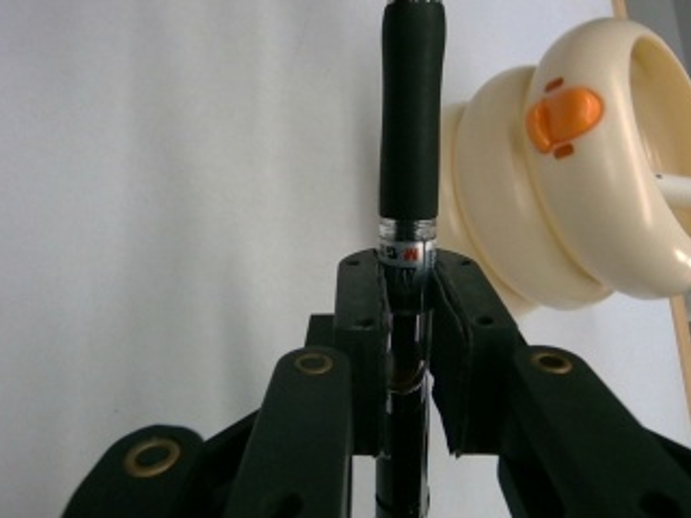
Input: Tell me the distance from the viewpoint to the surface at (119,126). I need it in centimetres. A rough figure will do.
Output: 15 centimetres
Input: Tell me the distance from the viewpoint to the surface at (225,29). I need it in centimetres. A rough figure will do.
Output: 18 centimetres
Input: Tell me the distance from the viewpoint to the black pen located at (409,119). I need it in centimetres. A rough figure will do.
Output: 8 centimetres
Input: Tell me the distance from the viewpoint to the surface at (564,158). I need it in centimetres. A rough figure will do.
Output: 14 centimetres
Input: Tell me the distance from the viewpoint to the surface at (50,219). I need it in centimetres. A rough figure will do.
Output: 13 centimetres
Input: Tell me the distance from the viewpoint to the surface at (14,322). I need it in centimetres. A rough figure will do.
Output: 12 centimetres
